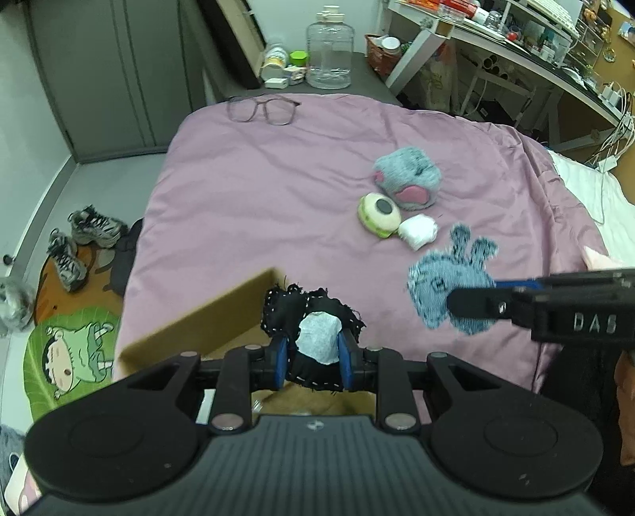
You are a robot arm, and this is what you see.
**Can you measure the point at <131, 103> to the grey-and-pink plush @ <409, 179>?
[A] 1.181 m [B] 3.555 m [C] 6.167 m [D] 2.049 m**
[A] 1.181 m

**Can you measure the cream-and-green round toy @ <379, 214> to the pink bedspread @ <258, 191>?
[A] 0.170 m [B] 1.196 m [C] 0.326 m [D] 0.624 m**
[A] 0.170 m

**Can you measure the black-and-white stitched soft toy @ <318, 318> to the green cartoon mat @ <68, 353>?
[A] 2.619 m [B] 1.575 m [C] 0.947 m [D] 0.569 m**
[C] 0.947 m

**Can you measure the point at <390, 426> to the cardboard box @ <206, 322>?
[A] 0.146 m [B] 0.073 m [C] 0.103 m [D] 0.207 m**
[D] 0.207 m

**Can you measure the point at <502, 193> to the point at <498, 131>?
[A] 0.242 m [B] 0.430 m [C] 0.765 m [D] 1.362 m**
[A] 0.242 m

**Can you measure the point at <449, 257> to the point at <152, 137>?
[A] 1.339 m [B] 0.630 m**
[A] 1.339 m

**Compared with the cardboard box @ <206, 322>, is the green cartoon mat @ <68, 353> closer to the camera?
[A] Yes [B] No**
[B] No

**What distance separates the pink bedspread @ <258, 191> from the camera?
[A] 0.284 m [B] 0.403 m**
[B] 0.403 m

